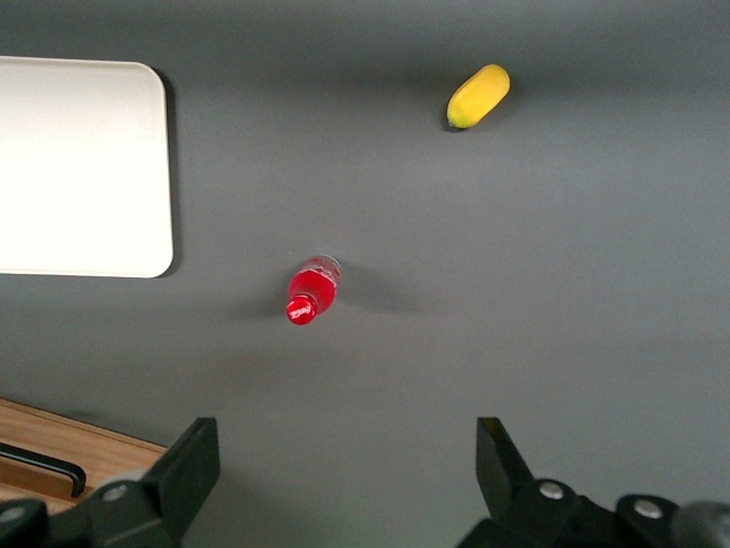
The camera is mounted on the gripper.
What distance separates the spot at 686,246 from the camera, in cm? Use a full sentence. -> In camera coordinates, the spot at 686,246 has a depth of 60.5 cm.
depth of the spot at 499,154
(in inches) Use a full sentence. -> From the lens, the spot at 499,154 is about 22.5 in away.
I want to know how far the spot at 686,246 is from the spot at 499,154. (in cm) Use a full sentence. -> The 3D distance between the spot at 686,246 and the spot at 499,154 comes to 29.7 cm.
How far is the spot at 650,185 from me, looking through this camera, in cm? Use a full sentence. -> The range from the camera to the spot at 650,185 is 58.7 cm.
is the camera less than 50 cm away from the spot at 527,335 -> no
